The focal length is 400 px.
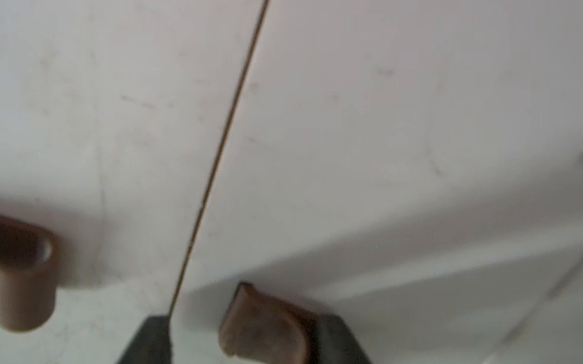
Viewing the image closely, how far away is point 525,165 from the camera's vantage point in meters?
0.078

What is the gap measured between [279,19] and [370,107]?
0.071 ft

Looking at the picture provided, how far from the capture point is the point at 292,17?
0.200 feet

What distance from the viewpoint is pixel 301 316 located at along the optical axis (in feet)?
0.328

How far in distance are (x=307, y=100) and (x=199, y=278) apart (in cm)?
4.9

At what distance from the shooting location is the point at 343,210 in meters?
0.084

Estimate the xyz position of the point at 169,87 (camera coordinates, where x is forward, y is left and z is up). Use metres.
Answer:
(0.067, 0.022, 0.016)

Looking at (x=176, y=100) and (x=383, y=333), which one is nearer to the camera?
(x=176, y=100)

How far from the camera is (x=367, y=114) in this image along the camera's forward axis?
0.071 meters

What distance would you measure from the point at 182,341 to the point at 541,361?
88 millimetres

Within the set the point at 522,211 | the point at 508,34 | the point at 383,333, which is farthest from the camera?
the point at 383,333

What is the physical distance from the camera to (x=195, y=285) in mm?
97

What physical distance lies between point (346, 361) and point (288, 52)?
0.188ft

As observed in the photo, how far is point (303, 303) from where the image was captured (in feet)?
0.328

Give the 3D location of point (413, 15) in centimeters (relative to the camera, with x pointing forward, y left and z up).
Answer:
(6.1, -1.9, 2.4)

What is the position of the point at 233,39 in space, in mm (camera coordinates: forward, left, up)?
(62, 10, 22)

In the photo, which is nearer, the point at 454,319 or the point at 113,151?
the point at 113,151

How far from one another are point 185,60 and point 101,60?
0.050 feet

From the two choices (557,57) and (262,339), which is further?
(262,339)

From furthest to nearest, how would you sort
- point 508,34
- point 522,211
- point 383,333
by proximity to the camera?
point 383,333
point 522,211
point 508,34

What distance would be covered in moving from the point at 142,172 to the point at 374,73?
0.156ft

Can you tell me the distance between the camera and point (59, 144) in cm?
7.3

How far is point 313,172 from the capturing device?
7.9cm
